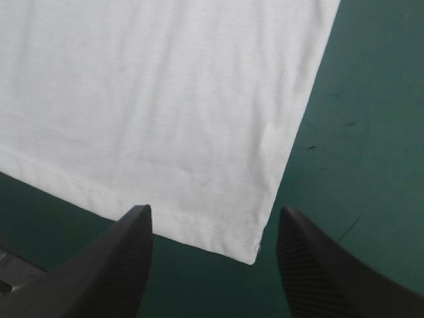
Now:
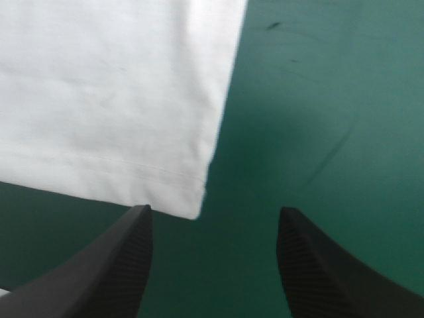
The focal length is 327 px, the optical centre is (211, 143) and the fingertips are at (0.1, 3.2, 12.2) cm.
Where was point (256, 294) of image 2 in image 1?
out of view
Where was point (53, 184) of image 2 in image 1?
[164, 231]
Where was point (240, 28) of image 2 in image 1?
[291, 148]
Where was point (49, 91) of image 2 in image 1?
[173, 174]
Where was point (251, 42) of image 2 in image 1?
[297, 156]
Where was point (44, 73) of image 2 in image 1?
[172, 164]
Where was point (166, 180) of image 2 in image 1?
[235, 235]
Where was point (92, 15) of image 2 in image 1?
[207, 135]
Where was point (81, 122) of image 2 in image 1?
[188, 194]
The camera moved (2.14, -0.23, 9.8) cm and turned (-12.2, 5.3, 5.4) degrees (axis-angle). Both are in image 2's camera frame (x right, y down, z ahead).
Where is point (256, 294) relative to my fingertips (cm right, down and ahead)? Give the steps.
Match in image 1: out of view, so can't triangulate
Depth by eye: about 18.3 cm
Right of the camera = (x - centre x) * depth / focal length = (256 - 211) * 18.3 / 327 = 2.5 cm
Down from the camera = (y - centre y) * depth / focal length = (294 - 143) * 18.3 / 327 = 8.5 cm
Offset = (right, down, depth) - fingertips = (2.5, 8.5, 18.3) - (0.1, 3.2, 12.2) = (2.4, 5.3, 6.1) cm
Between the fingers? no
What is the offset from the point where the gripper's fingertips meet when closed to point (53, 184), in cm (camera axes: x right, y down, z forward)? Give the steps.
Match in image 1: (164, 231)
Lens distortion: small
Corrected for the turn = (164, 231) rotated by (12.2, -5.3, -5.4) degrees = (140, 166)
Parallax in x = 140 - 53 = 87 px
Pixels from centre = 140 - 211 = -71 px
Depth = (focal length * move right - pixels from centre * move ahead) / parallax = (327 * 2.14 - (-71) * 9.8) / 87 = (699.78 - (-695.8)) / 87 = 1395.58 / 87 = 16.0 cm
Right of the camera = (x - centre x) * depth / focal length = (53 - 211) * 16.0 / 327 = -7.7 cm
Down from the camera = (y - centre y) * depth / focal length = (184 - 143) * 16.0 / 327 = 2.0 cm
Offset = (right, down, depth) - fingertips = (-7.7, 2.0, 16.0) - (0.1, 3.2, 12.2) = (-7.8, -1.2, 3.8) cm
Between the fingers? no
